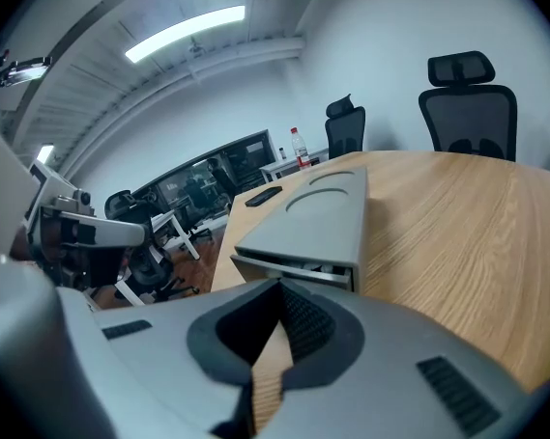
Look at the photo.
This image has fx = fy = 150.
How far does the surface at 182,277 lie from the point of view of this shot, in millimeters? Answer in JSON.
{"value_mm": 1629}

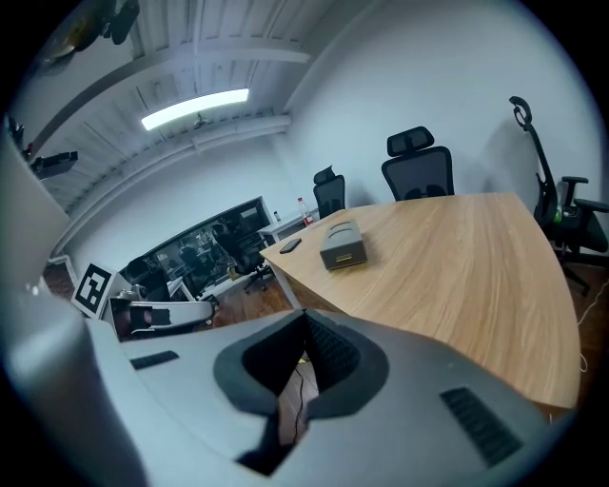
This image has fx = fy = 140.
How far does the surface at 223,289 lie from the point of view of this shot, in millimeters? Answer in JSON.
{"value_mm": 2585}

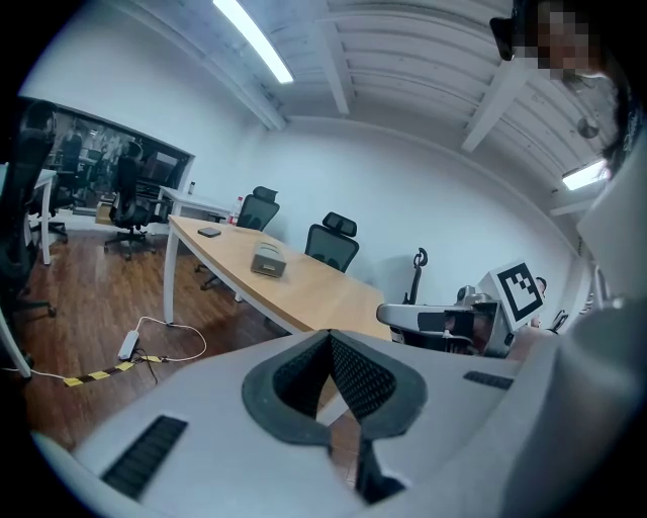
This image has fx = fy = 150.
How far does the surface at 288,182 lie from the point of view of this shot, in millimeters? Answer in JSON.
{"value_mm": 2107}

